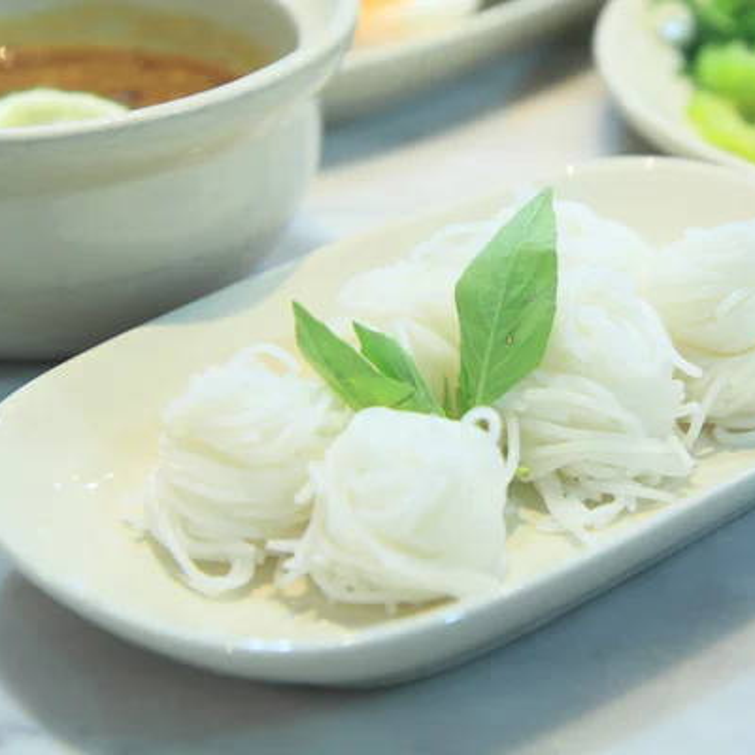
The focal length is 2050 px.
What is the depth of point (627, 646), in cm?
46.1
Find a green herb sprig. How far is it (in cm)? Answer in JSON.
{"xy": [484, 323], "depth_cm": 47.4}
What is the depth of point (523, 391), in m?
0.48
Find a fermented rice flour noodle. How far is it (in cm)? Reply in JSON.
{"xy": [601, 404], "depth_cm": 47.7}
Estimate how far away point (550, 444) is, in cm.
48.0
